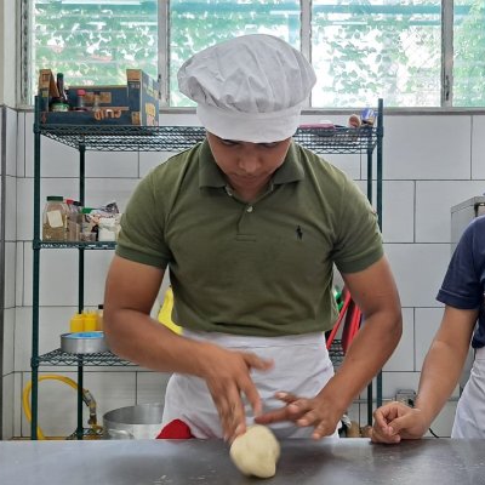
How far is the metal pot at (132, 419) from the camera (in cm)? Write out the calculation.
Endpoints: (102, 420), (161, 420)
Actual size ≈ 24.3 cm
Size in pixels = 161 - 102 = 59 px
Focal length ≈ 650 px
Distance = focal length · actual size / size in pixels = 650 · 24.3 / 59 = 267.7 cm
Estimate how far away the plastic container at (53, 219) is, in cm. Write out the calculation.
Endpoints: (55, 196), (54, 242)
Actual size ≈ 18.1 cm
Size in pixels = √((55 - 54)² + (242 - 196)²) = 46 px
Distance = focal length · actual size / size in pixels = 650 · 18.1 / 46 = 255.8 cm
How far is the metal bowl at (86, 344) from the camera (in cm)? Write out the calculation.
Endpoints: (60, 344), (105, 342)
Actual size ≈ 17.1 cm
Size in pixels = √((105 - 60)² + (344 - 342)²) = 45 px
Distance = focal length · actual size / size in pixels = 650 · 17.1 / 45 = 247.0 cm
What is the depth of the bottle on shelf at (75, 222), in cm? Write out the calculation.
Endpoints: (73, 199), (76, 241)
Actual size ≈ 16.8 cm
Size in pixels = √((76 - 73)² + (241 - 199)²) = 42 px
Distance = focal length · actual size / size in pixels = 650 · 16.8 / 42 = 260.0 cm
